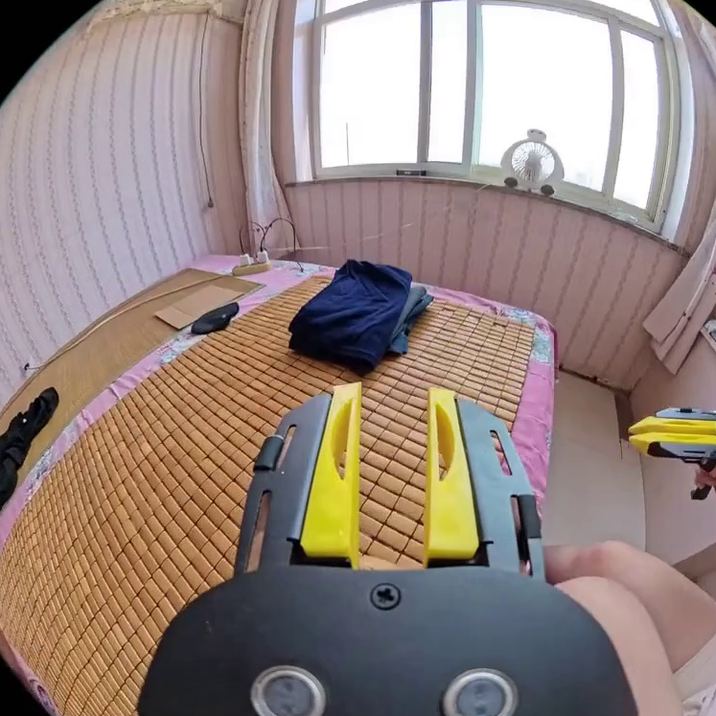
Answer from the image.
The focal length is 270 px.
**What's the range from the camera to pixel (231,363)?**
It's about 67.7 centimeters away.

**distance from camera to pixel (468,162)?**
About 119.4 centimeters from the camera.

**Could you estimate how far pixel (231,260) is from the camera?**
Roughly 150.6 centimeters from the viewpoint.

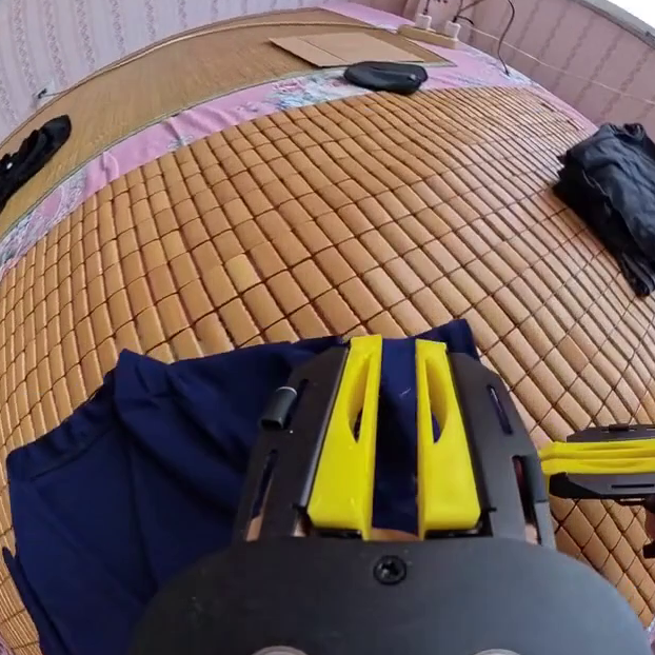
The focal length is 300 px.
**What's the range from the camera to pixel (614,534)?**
It's about 14.8 centimeters away.

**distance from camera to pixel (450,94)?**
About 46.1 centimeters from the camera.

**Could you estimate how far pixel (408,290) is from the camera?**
Roughly 26.7 centimeters from the viewpoint.

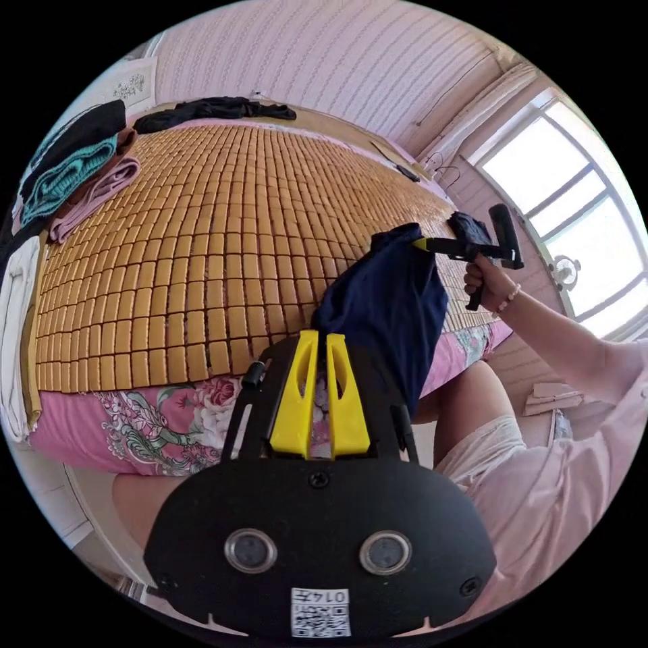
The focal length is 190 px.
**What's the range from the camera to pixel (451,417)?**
It's about 38.0 centimeters away.

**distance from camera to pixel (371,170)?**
About 60.6 centimeters from the camera.

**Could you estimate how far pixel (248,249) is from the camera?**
Roughly 25.4 centimeters from the viewpoint.

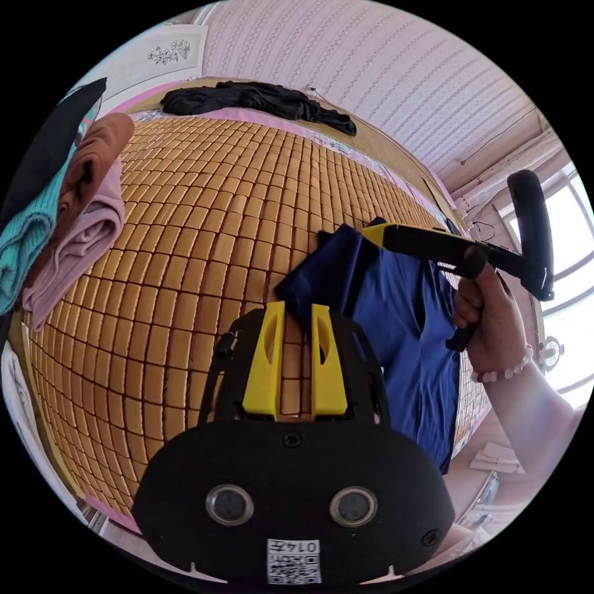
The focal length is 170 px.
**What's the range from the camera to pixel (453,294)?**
It's about 40.3 centimeters away.

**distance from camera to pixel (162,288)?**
About 16.4 centimeters from the camera.

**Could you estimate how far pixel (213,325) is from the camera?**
Roughly 17.7 centimeters from the viewpoint.

